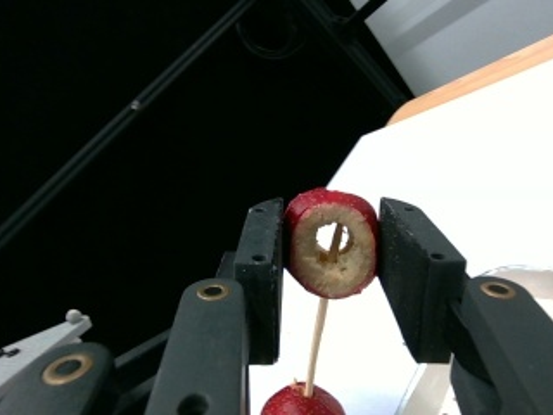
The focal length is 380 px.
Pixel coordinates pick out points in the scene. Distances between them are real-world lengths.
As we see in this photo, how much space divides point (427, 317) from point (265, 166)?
1381mm

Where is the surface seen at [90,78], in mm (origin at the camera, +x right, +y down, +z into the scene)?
(-574, -400, 1194)

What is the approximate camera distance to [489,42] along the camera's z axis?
4.589ft

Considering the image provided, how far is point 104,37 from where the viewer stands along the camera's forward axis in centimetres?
121.9

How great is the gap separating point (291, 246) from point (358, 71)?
149.1 centimetres

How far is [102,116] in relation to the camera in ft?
3.945

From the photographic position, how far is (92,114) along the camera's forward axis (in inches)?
46.84

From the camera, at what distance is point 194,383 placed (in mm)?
50

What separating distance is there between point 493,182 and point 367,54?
1.334 metres

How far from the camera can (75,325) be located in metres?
0.166

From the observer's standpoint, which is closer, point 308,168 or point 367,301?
point 367,301

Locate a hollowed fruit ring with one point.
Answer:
(330, 242)

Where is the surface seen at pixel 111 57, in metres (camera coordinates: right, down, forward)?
(-0.524, -0.478, 1.224)

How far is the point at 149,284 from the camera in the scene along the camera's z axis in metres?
1.248

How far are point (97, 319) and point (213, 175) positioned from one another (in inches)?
23.07

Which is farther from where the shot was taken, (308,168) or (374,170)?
(308,168)

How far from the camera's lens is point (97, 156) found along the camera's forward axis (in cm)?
117.6

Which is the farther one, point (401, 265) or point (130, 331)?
point (130, 331)
